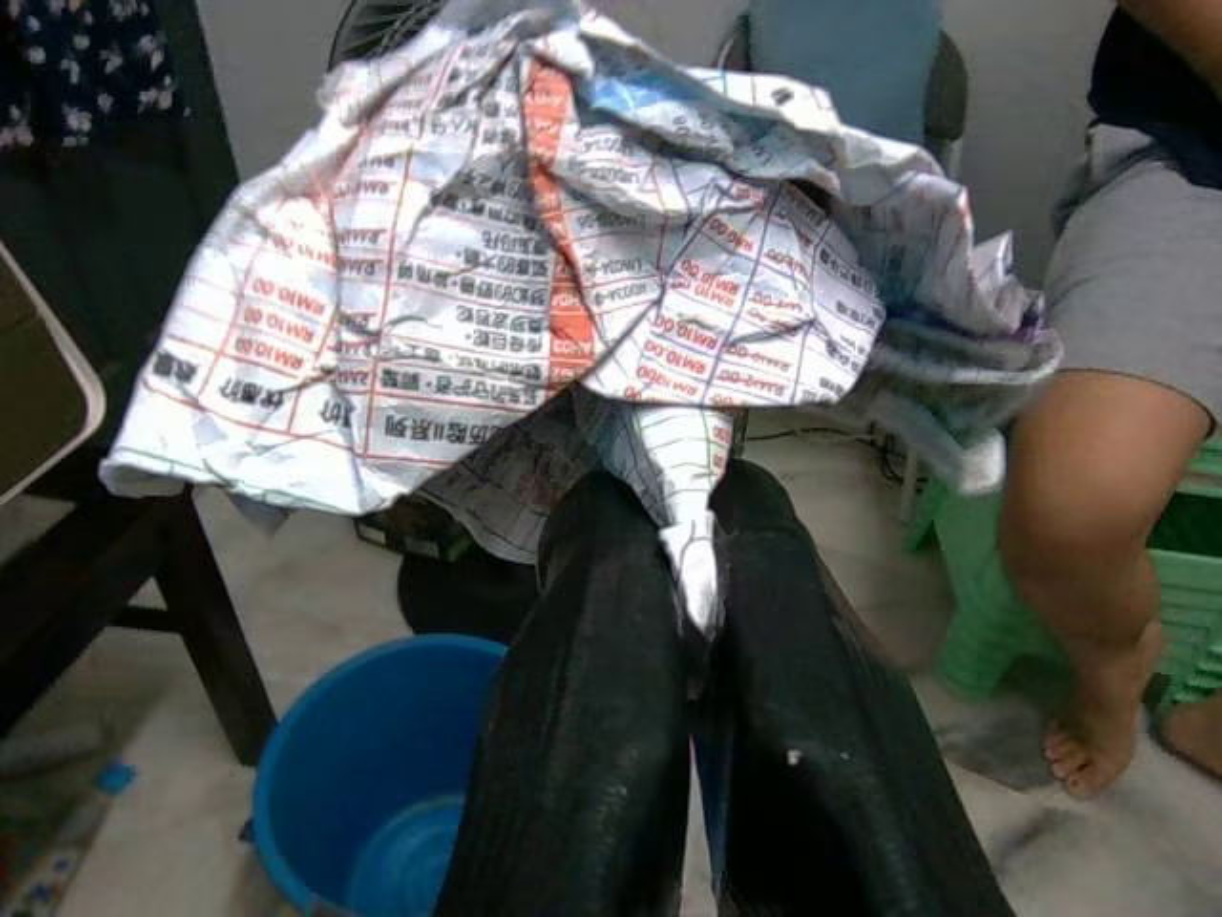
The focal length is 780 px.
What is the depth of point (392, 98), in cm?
11.1
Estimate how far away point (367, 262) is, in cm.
9.6
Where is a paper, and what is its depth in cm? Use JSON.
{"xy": [524, 211], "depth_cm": 9.7}
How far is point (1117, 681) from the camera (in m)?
0.840
